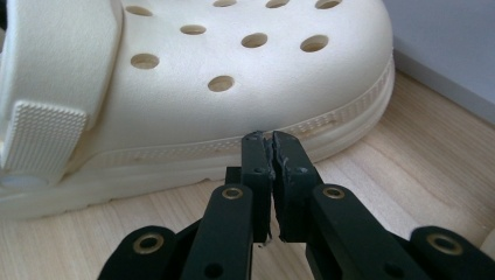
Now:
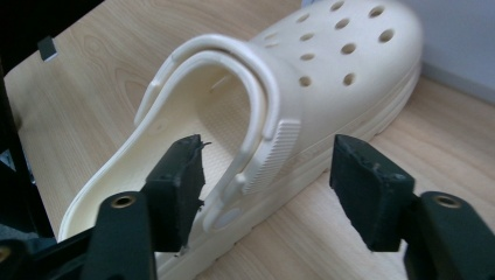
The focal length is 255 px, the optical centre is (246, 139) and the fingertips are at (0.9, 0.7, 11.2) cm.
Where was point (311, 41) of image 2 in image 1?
[221, 10]
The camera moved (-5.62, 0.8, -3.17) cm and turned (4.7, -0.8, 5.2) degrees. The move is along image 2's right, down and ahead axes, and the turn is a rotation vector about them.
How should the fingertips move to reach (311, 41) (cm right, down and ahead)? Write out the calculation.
Match in image 1: (221, 10)
Lens distortion: small
Corrected for the turn = (221, 10) rotated by (-4.7, 0.8, -5.2) degrees = (215, 38)
Shift in x = 215 - 311 = -96 px
Pixels from centre = 215 - 246 = -31 px
Depth = (focal length × move right - pixels from centre × move ahead) / shift = (255 × (-5.62) - (-31) × (-3.17)) / (-96) = (-1433.1 - 98.27) / (-96) = -1531.37 / (-96) = 16.0 cm
Right of the camera = (x - centre x) × depth / focal length = (311 - 246) × 16.0 / 255 = 4.1 cm
Down from the camera = (y - centre y) × depth / focal length = (41 - 139) × 16.0 / 255 = -6.1 cm
From the fingertips = (right, down, depth) - fingertips = (4.1, -6.1, 16.0) - (0.9, 0.7, 11.2) = (3.2, -6.8, 4.8) cm
Between the fingers? no
